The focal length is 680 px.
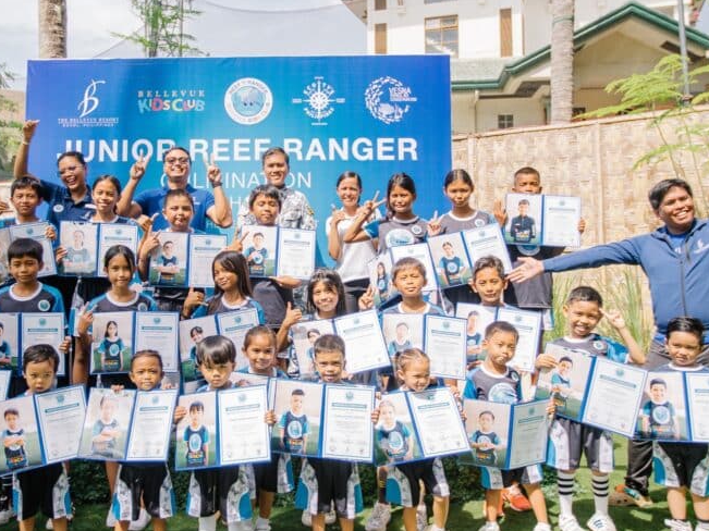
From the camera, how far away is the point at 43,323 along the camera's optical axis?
3.53 m

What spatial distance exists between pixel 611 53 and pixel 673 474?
47.0ft

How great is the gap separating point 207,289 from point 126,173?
2.31 metres

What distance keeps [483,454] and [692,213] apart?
1688 mm

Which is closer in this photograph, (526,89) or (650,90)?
(650,90)

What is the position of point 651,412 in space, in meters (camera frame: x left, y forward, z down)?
(-1.43, 3.46, 0.72)

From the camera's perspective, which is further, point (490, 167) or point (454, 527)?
point (490, 167)

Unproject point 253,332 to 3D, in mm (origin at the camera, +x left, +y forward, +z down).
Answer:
(525, 3474, 346)

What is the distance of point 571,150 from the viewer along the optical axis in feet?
25.8

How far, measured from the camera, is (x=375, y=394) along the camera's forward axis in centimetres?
329

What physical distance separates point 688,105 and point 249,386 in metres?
5.50

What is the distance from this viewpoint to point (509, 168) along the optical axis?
826 cm

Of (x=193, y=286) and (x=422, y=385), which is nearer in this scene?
(x=422, y=385)

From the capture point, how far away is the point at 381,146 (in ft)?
20.5

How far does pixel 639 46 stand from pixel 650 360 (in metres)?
13.9

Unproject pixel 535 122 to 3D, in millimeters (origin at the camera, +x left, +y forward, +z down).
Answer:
(-4425, 17617, -3533)

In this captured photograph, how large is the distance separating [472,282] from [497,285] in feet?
0.76

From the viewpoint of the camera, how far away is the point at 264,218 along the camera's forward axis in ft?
14.3

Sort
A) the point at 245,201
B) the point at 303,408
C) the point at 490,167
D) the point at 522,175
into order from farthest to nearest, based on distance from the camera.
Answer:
the point at 490,167
the point at 245,201
the point at 522,175
the point at 303,408

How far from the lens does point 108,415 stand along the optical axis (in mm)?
3159

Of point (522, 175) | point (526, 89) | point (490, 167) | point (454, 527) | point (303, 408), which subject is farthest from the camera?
point (526, 89)

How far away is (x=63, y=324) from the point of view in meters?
3.56

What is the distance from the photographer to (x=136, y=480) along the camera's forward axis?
327 centimetres
